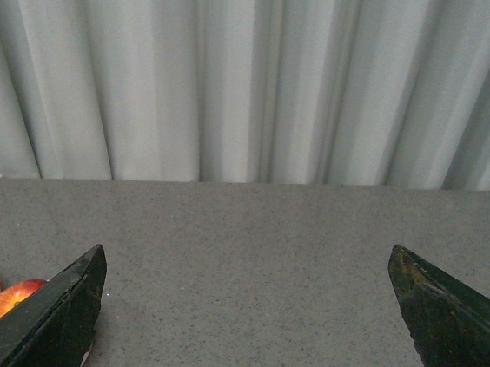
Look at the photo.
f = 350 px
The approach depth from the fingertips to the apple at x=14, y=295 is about 5.8 in.
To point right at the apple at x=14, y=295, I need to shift 7.7 in to the left and 7.5 in down.
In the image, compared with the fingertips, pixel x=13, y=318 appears lower.
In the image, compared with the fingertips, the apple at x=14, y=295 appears lower.
